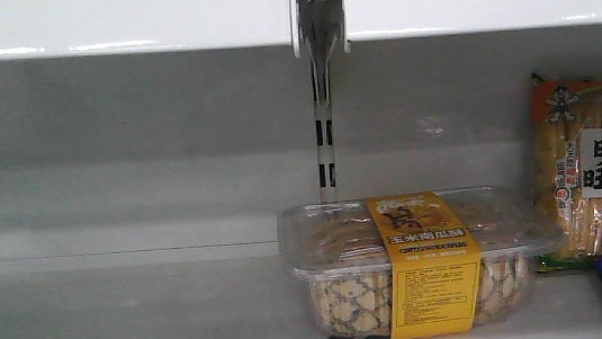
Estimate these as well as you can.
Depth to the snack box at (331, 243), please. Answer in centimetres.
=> That's 48.9 cm.
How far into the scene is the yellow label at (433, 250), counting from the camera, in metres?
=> I'd estimate 0.450 m.
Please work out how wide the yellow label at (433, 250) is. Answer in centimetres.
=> That'd be about 7.2 cm.
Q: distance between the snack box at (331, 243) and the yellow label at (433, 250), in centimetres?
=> Roughly 9.4 cm in a straight line.
